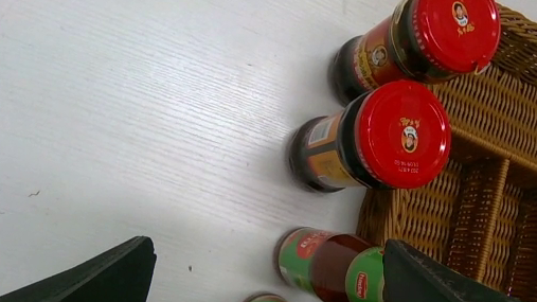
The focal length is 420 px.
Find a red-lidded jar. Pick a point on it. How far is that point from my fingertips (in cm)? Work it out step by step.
Where the fingertips would meet: pixel (266, 248), depth ≈ 14.9 cm
Red-lidded jar: pixel (441, 35), depth ≈ 25.8 cm
Forward = object depth - fingertip depth = 25.8 - 14.9 = 10.9 cm
Right of the fingertips ≈ 10.5 cm
Down from the fingertips ≈ -12.0 cm
Total distance = √(forward² + right² + down²) = √(10.9² + 10.5² + (-12.0)²) = 19.3 cm
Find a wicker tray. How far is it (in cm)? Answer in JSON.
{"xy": [523, 213], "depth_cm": 44.2}
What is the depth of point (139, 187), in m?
0.328
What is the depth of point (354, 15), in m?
0.389
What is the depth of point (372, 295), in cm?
22.4
